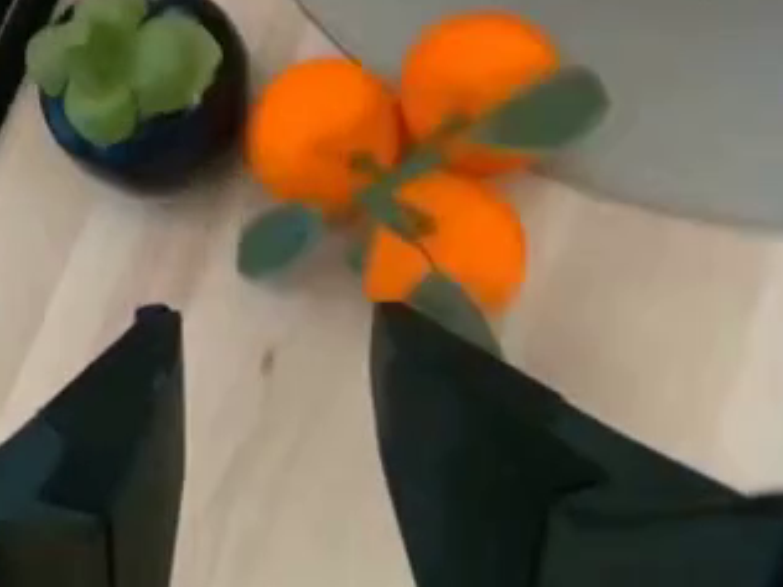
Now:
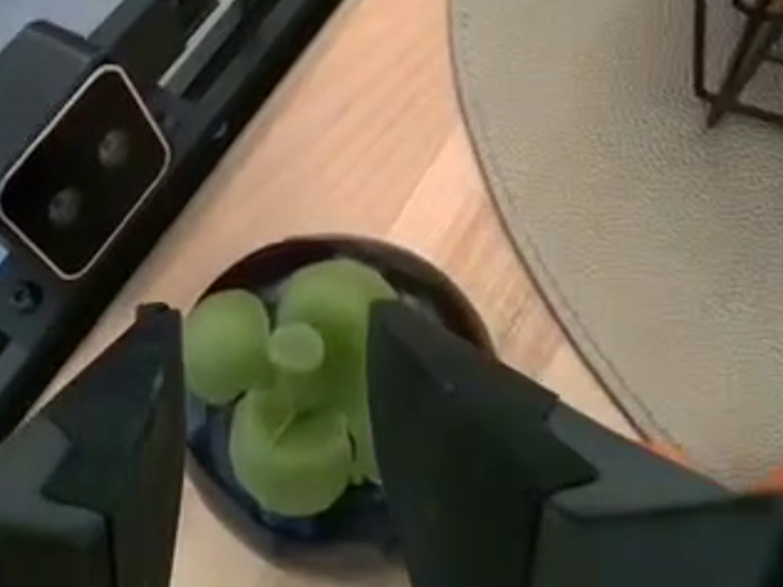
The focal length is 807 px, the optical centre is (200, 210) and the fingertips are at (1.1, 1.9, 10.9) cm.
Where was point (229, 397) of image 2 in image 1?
[61, 87]
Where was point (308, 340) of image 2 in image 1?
[81, 27]
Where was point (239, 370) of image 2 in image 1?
[61, 71]
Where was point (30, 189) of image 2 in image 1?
out of view
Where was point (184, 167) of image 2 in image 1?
out of view
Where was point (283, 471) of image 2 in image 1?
[103, 118]
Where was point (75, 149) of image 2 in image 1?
out of view
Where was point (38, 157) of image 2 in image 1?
out of view
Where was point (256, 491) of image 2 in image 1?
[90, 135]
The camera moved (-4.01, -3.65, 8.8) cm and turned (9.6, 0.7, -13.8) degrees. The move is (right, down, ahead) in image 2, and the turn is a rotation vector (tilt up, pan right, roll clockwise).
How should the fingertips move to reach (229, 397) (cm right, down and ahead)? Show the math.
In image 1: (61, 87)
Lens distortion: small
Corrected for the turn = (61, 87) rotated by (-9.6, -0.7, 13.8) degrees = (70, 191)
Shift in y = 191 - 397 = -206 px
Pixels from centre = 191 - 210 = -19 px
Depth = (focal length * move down - pixels from centre * move ahead) / shift = (807 * (-3.65) - (-19) * 8.8) / (-206) = (-2945.55 - (-167.2)) / (-206) = -2778.35 / (-206) = 13.5 cm
Right of the camera = (x - centre x) * depth / focal length = (229 - 200) * 13.5 / 807 = 0.5 cm
Down from the camera = (y - centre y) * depth / focal length = (397 - 210) * 13.5 / 807 = 3.1 cm
From the fingertips = (right, down, depth) - fingertips = (0.5, 3.1, 13.5) - (1.1, 1.9, 10.9) = (-0.6, 1.2, 2.6) cm
Between the fingers? no
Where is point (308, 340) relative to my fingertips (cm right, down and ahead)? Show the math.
In image 1: (81, 27)
Lens distortion: small
Corrected for the turn = (81, 27) rotated by (-9.6, -0.7, 13.8) degrees = (104, 140)
Shift in x = 104 - 308 = -204 px
Pixels from centre = 104 - 200 = -96 px
Depth = (focal length * move right - pixels from centre * move ahead) / shift = (807 * (-4.01) - (-96) * 8.8) / (-204) = (-3236.07 - (-844.8)) / (-204) = -2391.27 / (-204) = 11.7 cm
Right of the camera = (x - centre x) * depth / focal length = (308 - 200) * 11.7 / 807 = 1.6 cm
Down from the camera = (y - centre y) * depth / focal length = (340 - 210) * 11.7 / 807 = 1.9 cm
From the fingertips = (right, down, depth) - fingertips = (1.6, 1.9, 11.7) - (1.1, 1.9, 10.9) = (0.5, 0.0, 0.8) cm
Between the fingers? maybe
